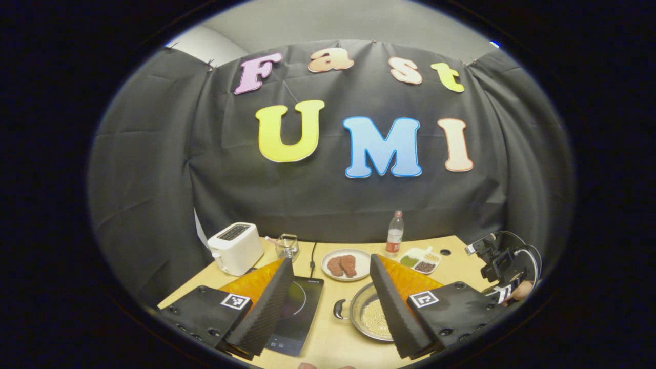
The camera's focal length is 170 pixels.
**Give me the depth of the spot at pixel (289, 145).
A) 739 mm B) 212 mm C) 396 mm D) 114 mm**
A

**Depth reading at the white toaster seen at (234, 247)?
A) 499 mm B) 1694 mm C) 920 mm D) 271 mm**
A

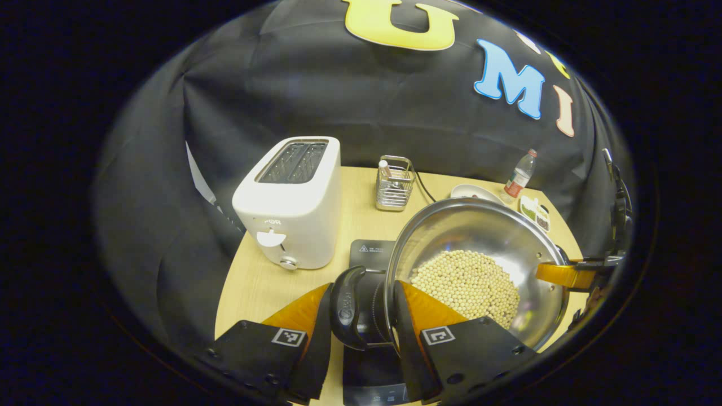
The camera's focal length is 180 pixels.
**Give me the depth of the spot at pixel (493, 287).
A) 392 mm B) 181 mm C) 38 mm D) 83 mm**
B

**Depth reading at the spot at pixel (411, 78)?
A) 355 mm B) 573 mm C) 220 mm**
A

